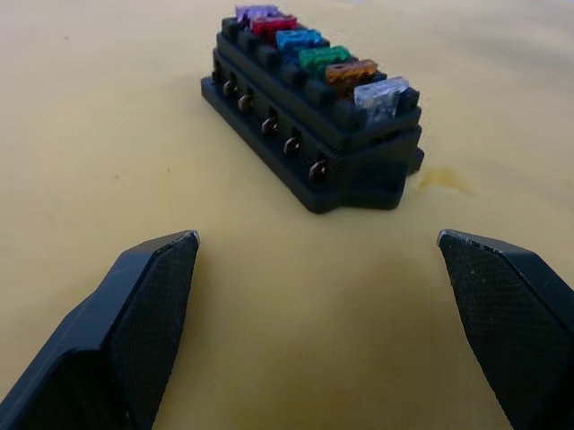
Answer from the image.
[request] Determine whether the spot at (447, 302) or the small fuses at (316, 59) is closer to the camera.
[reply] The spot at (447, 302) is closer.
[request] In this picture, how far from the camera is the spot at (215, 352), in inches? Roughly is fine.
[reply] I'd estimate 3 in.
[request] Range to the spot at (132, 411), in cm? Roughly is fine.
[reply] Close to 6 cm.
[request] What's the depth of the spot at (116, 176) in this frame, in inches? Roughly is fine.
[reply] About 5 in from the camera.
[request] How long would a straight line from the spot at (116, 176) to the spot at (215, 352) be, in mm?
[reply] I'd say 78 mm.
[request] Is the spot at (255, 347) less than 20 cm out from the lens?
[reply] Yep.
